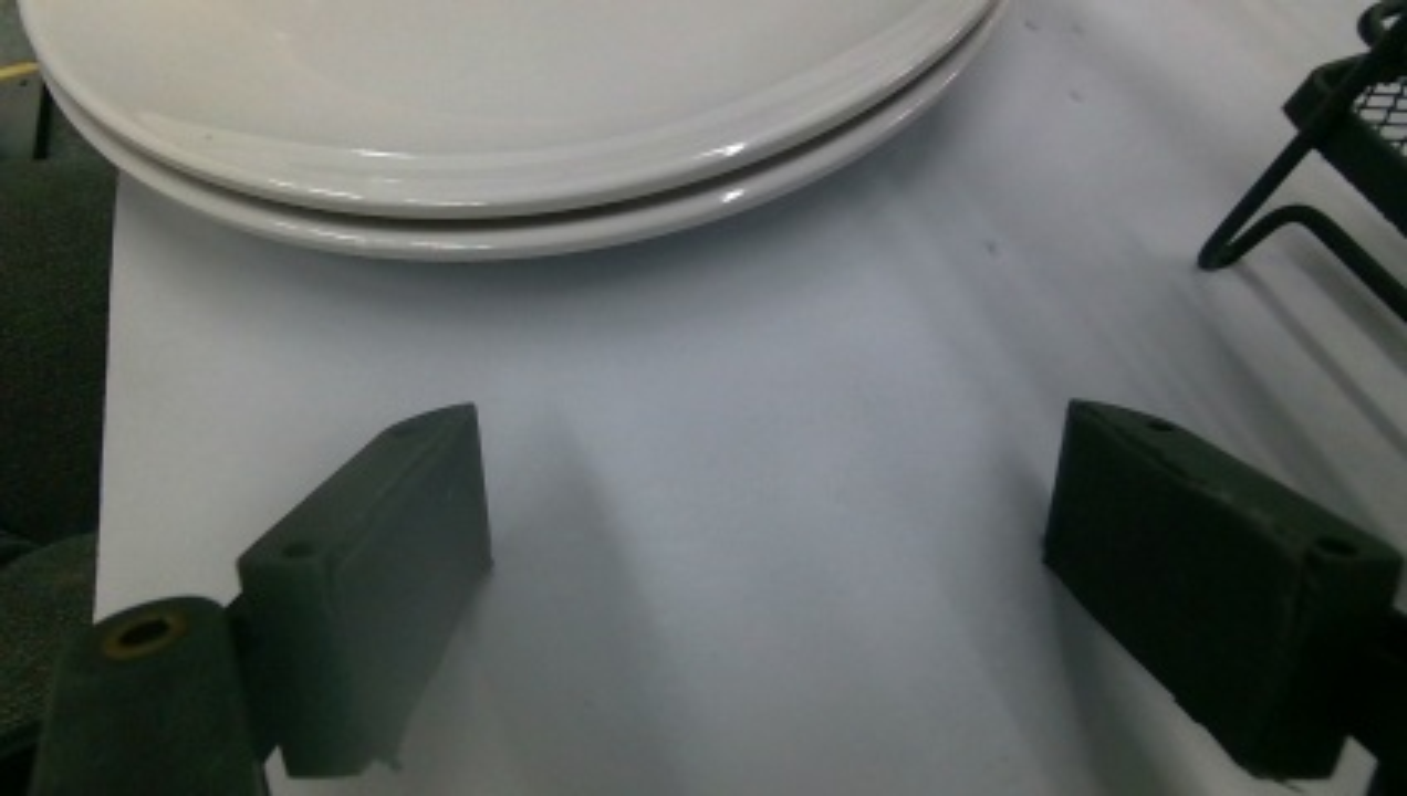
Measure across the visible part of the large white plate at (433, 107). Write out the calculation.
Physical span ≈ 12.5 cm
Edge pixels: (84, 109), (864, 109)
Span in pixels = 864 − 84 = 780 px
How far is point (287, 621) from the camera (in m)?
0.060
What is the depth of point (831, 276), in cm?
12.5
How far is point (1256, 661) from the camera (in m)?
0.058
